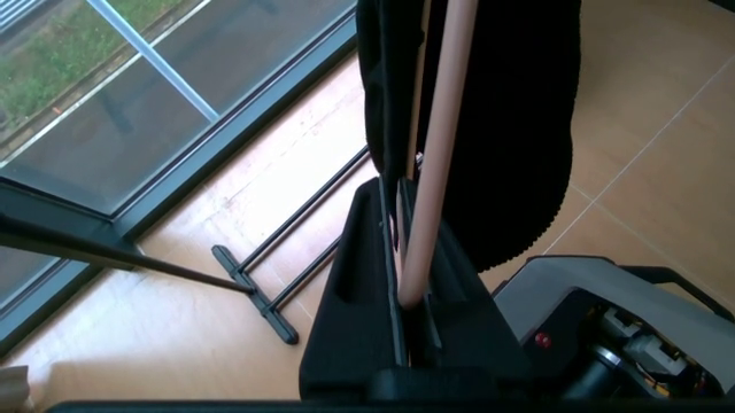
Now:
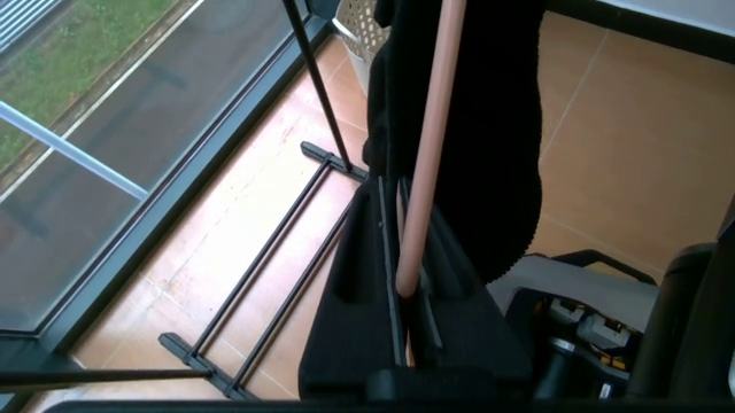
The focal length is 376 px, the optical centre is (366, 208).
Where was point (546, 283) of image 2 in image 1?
[606, 290]
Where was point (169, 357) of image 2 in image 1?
[218, 267]
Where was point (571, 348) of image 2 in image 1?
[616, 361]
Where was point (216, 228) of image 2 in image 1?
[280, 159]
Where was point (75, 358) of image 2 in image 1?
[139, 247]
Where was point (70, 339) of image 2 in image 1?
[138, 229]
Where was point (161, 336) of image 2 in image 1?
[214, 247]
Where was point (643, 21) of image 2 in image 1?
out of view
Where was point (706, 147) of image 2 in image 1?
out of view
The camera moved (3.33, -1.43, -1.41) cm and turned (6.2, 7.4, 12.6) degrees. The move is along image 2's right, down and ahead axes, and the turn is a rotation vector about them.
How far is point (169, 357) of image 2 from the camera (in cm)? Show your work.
Same point in image 1: (218, 267)
Lens distortion: small
Without the rotation = (218, 267) rotated by (-6.2, -7.4, -12.6) degrees = (177, 354)
Shift in x = 177 - 169 = 8 px, too small to triangulate
Depth by eye ≈ 106.8 cm
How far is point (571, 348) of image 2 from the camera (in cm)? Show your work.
Same point in image 1: (616, 361)
Lens distortion: small
Without the rotation = (616, 361) rotated by (-6.2, -7.4, -12.6) degrees = (590, 344)
Shift in x = 590 - 571 = 19 px
Pixels from centre = 590 - 366 = 224 px
Depth = (focal length * move right - pixels from centre * move ahead) / shift = (376 * 3.33 - 224 * (-1.41)) / 19 = (1252.08 - (-315.84)) / 19 = 1567.92 / 19 = 82.5 cm
